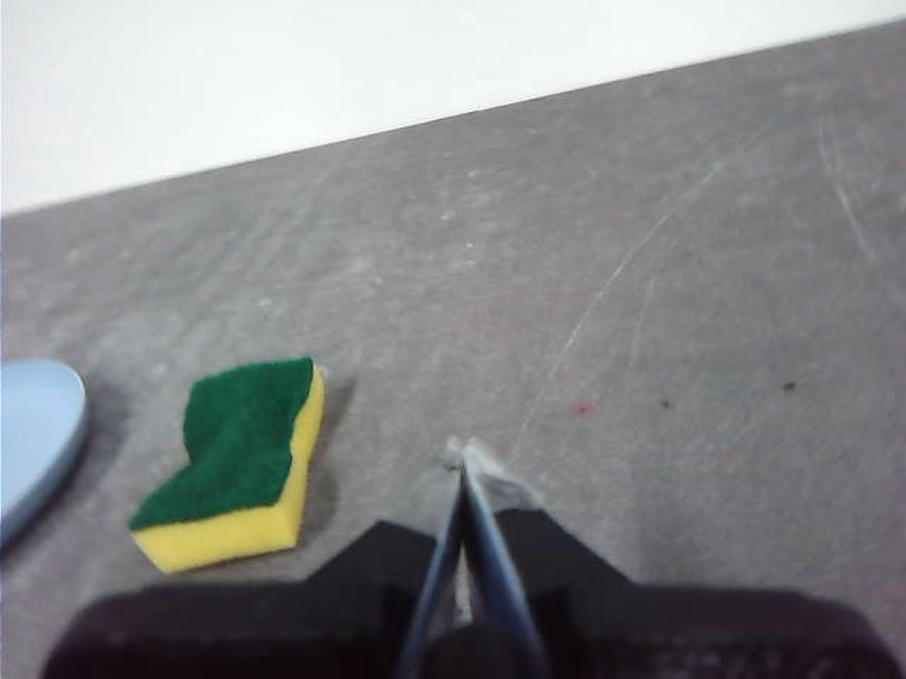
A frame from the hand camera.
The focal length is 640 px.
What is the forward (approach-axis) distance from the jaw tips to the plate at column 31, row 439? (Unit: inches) 9 inches
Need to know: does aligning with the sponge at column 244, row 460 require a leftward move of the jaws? Yep
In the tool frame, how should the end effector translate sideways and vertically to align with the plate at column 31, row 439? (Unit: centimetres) Left 26 centimetres; down 12 centimetres
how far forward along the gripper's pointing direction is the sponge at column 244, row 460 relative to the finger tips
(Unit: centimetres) 13 centimetres
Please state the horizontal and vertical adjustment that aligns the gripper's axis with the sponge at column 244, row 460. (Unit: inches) Left 4 inches; down 3 inches
